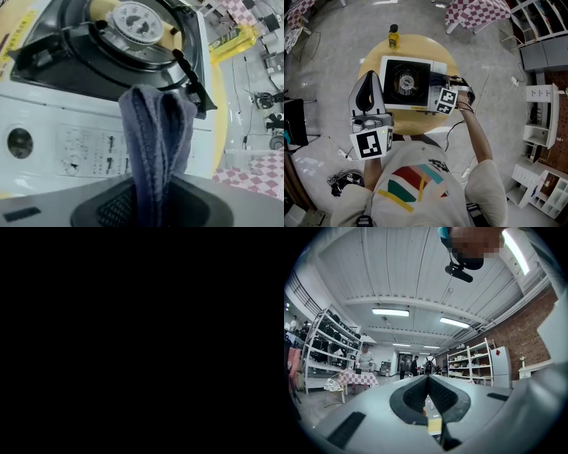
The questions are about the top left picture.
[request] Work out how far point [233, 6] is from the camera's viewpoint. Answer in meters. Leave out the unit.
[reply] 1.039
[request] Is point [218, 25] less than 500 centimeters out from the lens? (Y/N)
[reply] Y
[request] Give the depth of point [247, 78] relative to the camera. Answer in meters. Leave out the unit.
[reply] 2.200
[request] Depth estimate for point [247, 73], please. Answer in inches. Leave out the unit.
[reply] 89.7
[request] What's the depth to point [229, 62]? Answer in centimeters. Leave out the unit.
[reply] 187.0
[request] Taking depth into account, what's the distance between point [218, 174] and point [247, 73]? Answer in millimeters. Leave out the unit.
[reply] 2779
